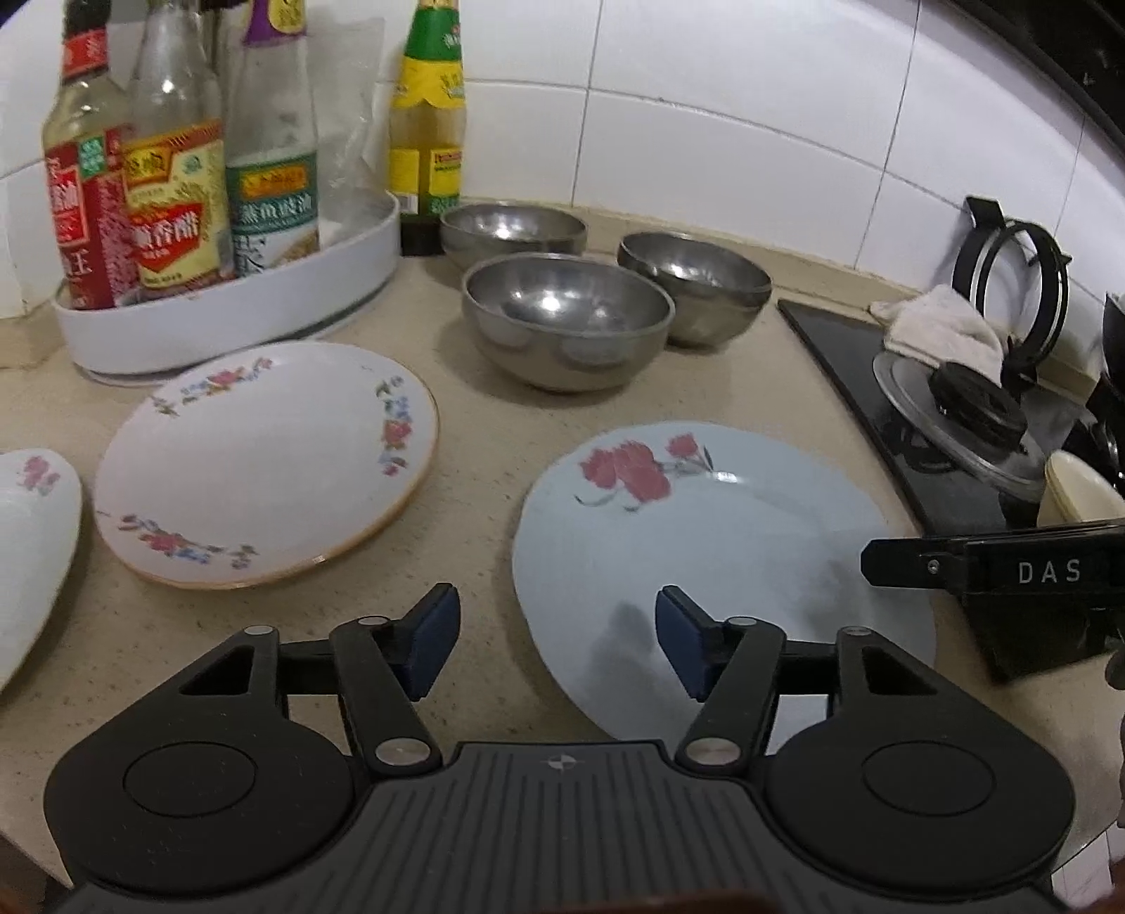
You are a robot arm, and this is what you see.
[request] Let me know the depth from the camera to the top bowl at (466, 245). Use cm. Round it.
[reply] The depth is 34 cm.
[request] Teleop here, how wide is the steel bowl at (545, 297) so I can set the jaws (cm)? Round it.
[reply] Something like 10 cm.
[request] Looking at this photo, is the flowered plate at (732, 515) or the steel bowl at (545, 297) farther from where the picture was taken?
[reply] I think the steel bowl.
